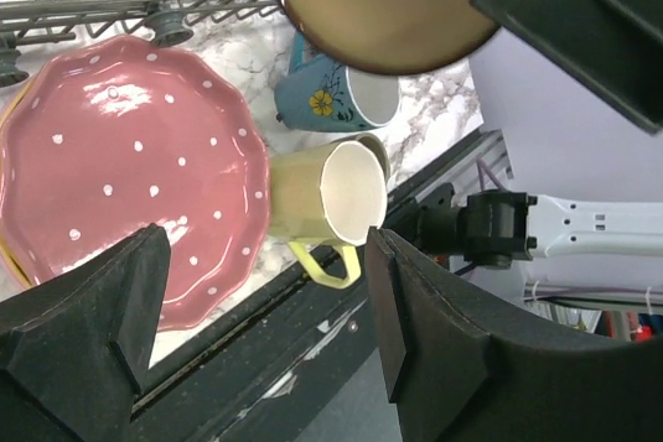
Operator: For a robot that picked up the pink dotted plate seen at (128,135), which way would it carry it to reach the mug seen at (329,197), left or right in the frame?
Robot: right
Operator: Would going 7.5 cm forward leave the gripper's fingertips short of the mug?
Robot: Yep
